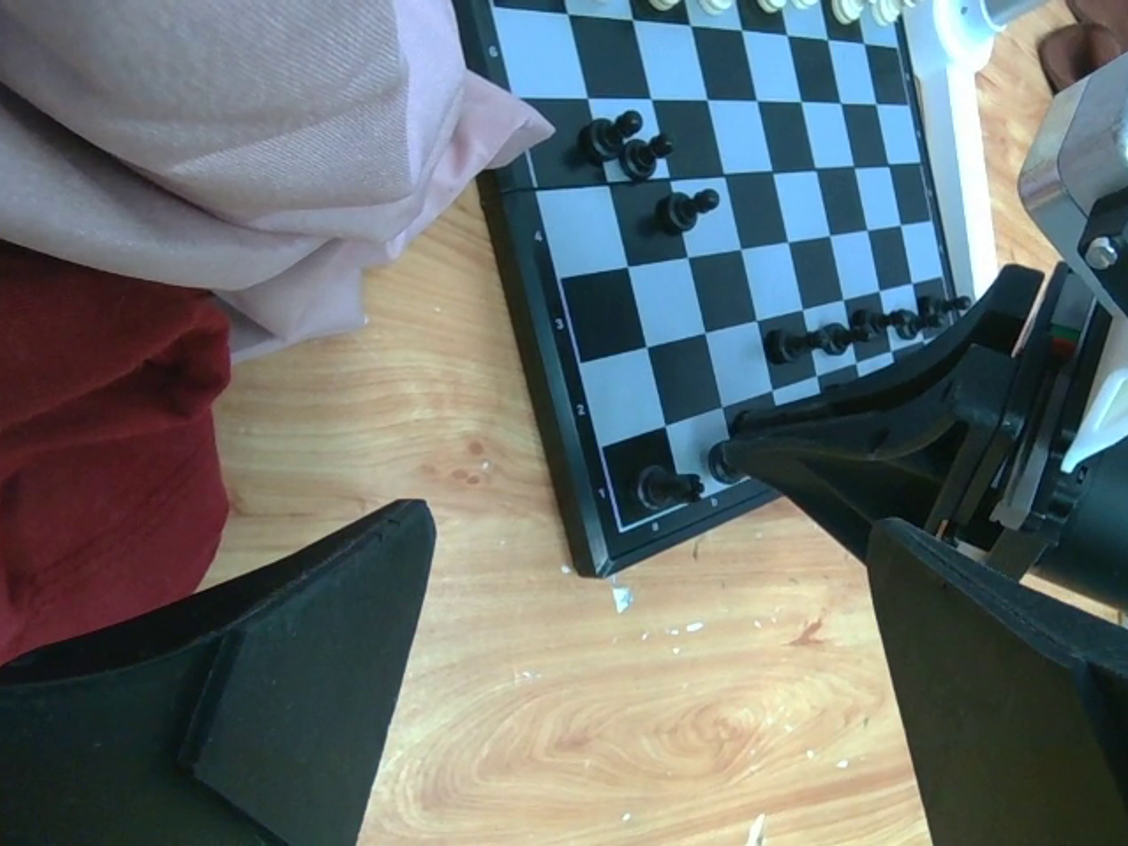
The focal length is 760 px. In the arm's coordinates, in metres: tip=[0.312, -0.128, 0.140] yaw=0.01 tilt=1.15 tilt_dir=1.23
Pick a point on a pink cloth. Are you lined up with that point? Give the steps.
Pink cloth: at (222, 145)
Where the gripper would land if lowered vertically: (407, 529)
Error right in the picture ≈ -0.081 m
Error up in the picture ≈ 0.044 m
Picture right, in the arm's axes = (cos(yaw), sin(yaw)) = (cos(0.01), sin(0.01)) = (1.000, 0.010)
Picture up, in the arm's axes = (-sin(yaw), cos(yaw)) = (-0.010, 1.000)
Move = error right × picture right + error up × picture up = -0.081 × (1.000, 0.010) + 0.044 × (-0.010, 1.000) = (-0.081, 0.043) m
Target = tip + move = (0.312, -0.128) + (-0.081, 0.043) = (0.231, -0.085) m
Distance to move = √((-0.081)² + 0.043²) = 0.092 m
Lined up (within 0.02 m)? 0.092 ≥ 0.02, so no
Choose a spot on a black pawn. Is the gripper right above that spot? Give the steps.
Black pawn: at (601, 136)
Where the gripper would land if lowered vertically: (407, 529)
Error right in the picture ≈ 0.051 m
Error up in the picture ≈ 0.145 m
Picture right, in the arm's axes = (cos(yaw), sin(yaw)) = (cos(0.01), sin(0.01)) = (1.000, 0.010)
Picture up, in the arm's axes = (-sin(yaw), cos(yaw)) = (-0.010, 1.000)
Move = error right × picture right + error up × picture up = 0.051 × (1.000, 0.010) + 0.145 × (-0.010, 1.000) = (0.050, 0.146) m
Target = tip + move = (0.312, -0.128) + (0.050, 0.146) = (0.362, 0.018) m
Distance to move = √(0.050² + 0.146²) = 0.154 m
Lined up (within 0.02 m)? 0.154 ≥ 0.02, so no
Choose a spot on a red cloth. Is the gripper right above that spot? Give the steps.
Red cloth: at (57, 360)
Where the gripper would land if lowered vertically: (407, 529)
Error right in the picture ≈ -0.097 m
Error up in the picture ≈ 0.029 m
Picture right, in the arm's axes = (cos(yaw), sin(yaw)) = (cos(0.01), sin(0.01)) = (1.000, 0.010)
Picture up, in the arm's axes = (-sin(yaw), cos(yaw)) = (-0.010, 1.000)
Move = error right × picture right + error up × picture up = -0.097 × (1.000, 0.010) + 0.029 × (-0.010, 1.000) = (-0.097, 0.028) m
Target = tip + move = (0.312, -0.128) + (-0.097, 0.028) = (0.215, -0.100) m
Distance to move = √((-0.097)² + 0.028²) = 0.101 m
Lined up (within 0.02 m)? 0.101 ≥ 0.02, so no
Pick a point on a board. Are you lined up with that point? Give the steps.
Board: at (774, 89)
Where the gripper would land if lowered vertically: (407, 529)
Error right in the picture ≈ 0.148 m
Error up in the picture ≈ 0.208 m
Picture right, in the arm's axes = (cos(yaw), sin(yaw)) = (cos(0.01), sin(0.01)) = (1.000, 0.010)
Picture up, in the arm's axes = (-sin(yaw), cos(yaw)) = (-0.010, 1.000)
Move = error right × picture right + error up × picture up = 0.148 × (1.000, 0.010) + 0.208 × (-0.010, 1.000) = (0.146, 0.209) m
Target = tip + move = (0.312, -0.128) + (0.146, 0.209) = (0.458, 0.081) m
Distance to move = √(0.146² + 0.209²) = 0.255 m
Lined up (within 0.02 m)? 0.255 ≥ 0.02, so no
